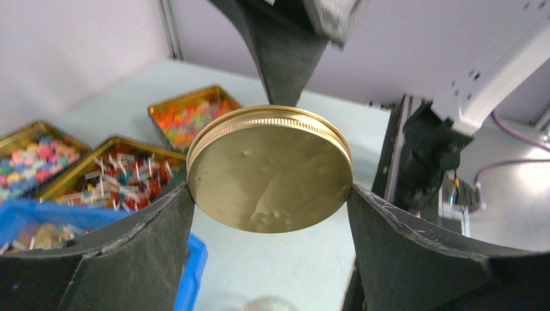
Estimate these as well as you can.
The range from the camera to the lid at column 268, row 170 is 12.6 cm.
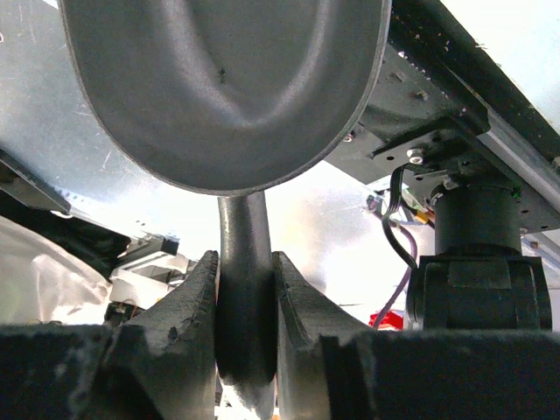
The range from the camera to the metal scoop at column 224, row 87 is 12.0 cm.
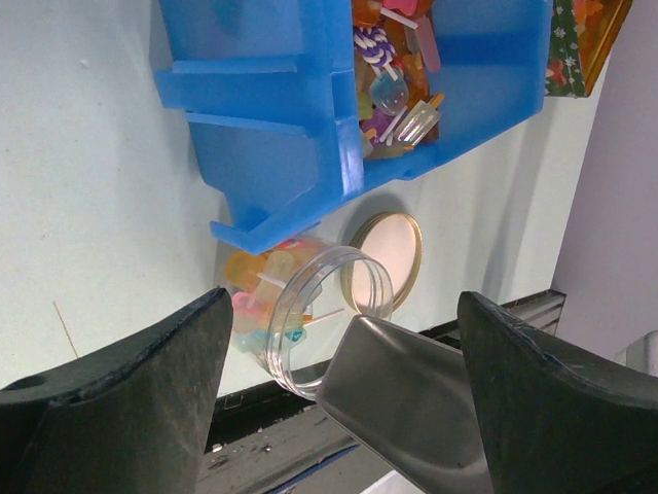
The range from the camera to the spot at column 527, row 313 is 65.1 cm.
